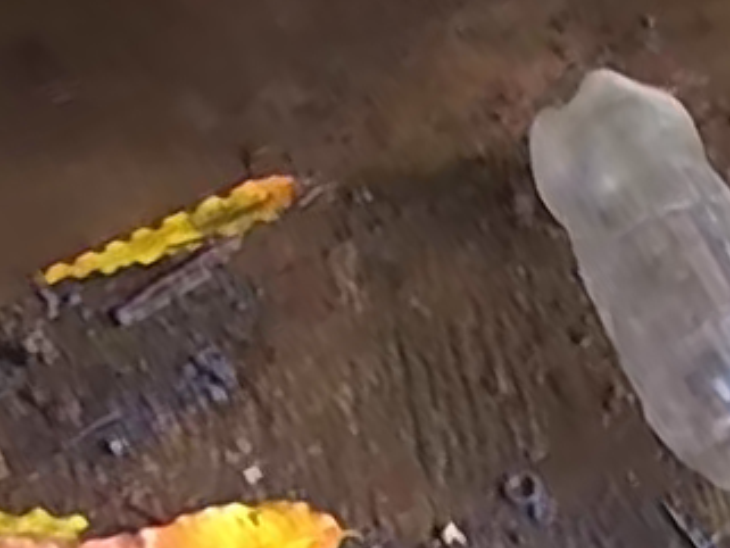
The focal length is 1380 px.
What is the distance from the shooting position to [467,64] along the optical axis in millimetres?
931

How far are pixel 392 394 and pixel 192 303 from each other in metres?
0.14

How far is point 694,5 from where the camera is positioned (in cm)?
90.8

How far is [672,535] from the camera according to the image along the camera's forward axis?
2.173 feet

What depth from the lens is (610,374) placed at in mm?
728

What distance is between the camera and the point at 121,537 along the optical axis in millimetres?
703

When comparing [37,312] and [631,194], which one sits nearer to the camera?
[631,194]

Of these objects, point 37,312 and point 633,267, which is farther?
point 37,312

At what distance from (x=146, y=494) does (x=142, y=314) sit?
13.1cm

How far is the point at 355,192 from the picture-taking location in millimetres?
835

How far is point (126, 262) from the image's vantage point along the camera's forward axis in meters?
0.85

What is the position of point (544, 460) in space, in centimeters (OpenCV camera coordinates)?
(9.2, 9.6, 70.8)

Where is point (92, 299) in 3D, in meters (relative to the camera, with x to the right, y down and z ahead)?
(-0.155, 0.015, 0.837)

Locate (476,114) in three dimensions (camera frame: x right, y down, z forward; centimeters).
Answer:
(7.1, -10.1, 88.4)

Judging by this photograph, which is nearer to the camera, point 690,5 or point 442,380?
point 442,380

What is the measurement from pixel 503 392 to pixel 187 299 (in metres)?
0.20

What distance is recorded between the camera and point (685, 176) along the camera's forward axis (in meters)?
0.72

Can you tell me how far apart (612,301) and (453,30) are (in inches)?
12.87

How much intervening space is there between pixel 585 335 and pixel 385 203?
157 mm

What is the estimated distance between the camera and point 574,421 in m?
0.72

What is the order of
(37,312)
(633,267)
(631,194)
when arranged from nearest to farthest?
1. (633,267)
2. (631,194)
3. (37,312)

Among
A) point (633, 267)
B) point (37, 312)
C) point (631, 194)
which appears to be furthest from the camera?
point (37, 312)

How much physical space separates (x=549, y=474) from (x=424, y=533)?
0.231ft
